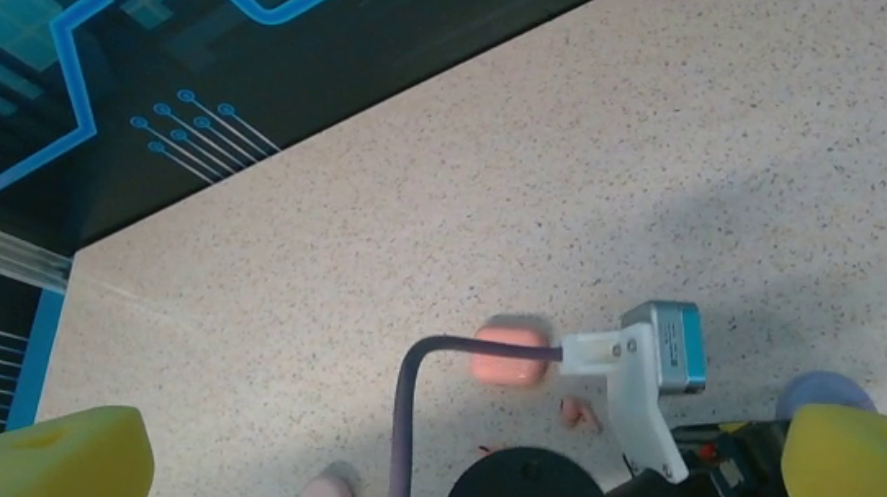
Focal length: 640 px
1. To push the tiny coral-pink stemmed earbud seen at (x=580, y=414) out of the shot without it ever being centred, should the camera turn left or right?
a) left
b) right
a
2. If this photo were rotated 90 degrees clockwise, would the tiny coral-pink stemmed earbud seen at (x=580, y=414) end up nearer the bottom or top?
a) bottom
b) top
a
